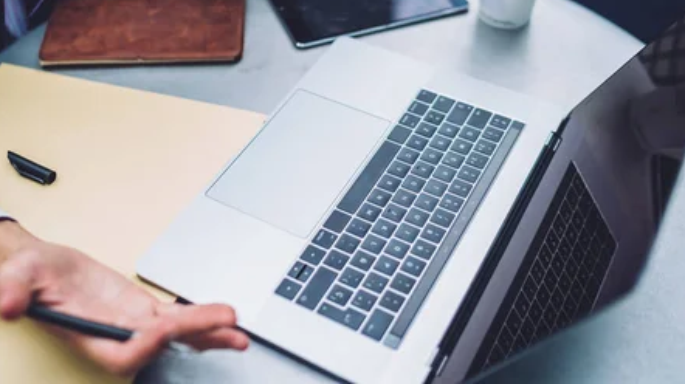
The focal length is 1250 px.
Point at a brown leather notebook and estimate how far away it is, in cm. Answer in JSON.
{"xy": [146, 30], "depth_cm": 123.9}
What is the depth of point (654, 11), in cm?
152.6
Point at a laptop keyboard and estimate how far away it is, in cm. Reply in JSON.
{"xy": [400, 217], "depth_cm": 105.2}
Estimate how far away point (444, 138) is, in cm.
111.6
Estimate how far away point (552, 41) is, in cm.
124.3
